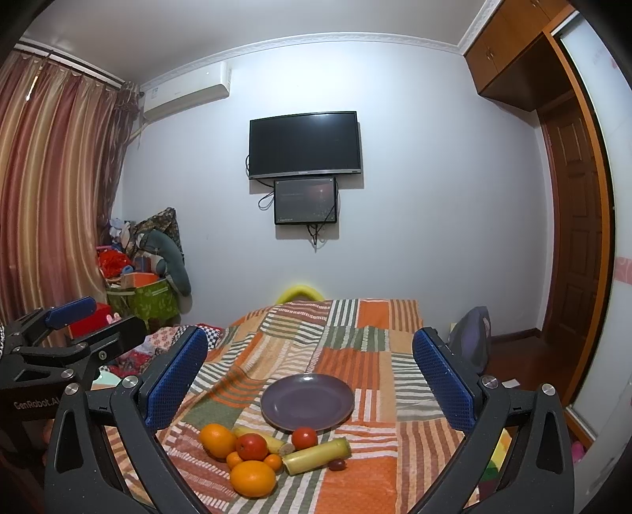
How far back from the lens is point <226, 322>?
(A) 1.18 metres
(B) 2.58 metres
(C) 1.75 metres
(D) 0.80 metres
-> C
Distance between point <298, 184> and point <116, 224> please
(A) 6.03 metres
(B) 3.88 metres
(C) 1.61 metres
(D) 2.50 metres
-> C
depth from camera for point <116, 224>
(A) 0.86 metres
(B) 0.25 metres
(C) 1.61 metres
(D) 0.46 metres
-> C
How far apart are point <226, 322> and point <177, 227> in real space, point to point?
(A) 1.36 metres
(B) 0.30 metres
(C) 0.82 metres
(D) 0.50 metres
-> C
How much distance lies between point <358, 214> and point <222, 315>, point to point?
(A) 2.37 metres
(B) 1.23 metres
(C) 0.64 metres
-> B
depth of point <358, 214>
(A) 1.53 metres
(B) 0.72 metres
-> A
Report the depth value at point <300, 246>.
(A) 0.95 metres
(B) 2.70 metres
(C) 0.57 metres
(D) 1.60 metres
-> D
